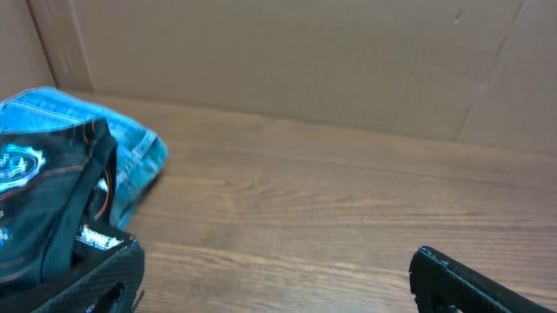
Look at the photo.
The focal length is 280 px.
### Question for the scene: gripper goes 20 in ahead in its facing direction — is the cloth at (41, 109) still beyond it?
No.

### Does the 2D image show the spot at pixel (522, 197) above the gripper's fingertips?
Yes.

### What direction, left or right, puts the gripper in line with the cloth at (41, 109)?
Left.

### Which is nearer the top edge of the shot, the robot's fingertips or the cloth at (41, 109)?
The cloth at (41, 109).

